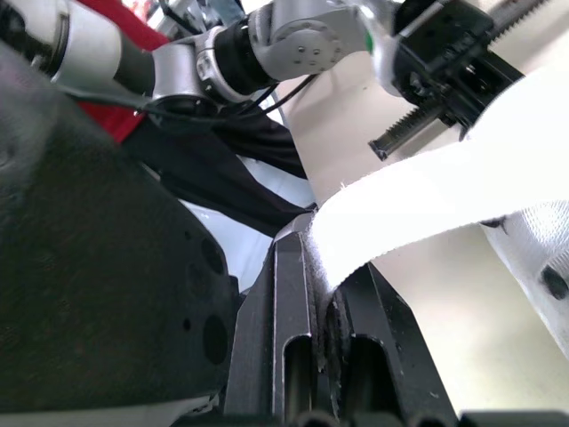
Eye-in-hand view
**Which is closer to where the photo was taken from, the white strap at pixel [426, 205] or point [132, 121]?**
the white strap at pixel [426, 205]

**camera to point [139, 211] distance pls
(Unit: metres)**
0.20 metres

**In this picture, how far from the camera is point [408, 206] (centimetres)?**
6 centimetres

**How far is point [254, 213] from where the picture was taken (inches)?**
40 inches

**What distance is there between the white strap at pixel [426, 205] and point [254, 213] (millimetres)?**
953 millimetres

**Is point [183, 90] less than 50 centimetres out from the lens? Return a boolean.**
true

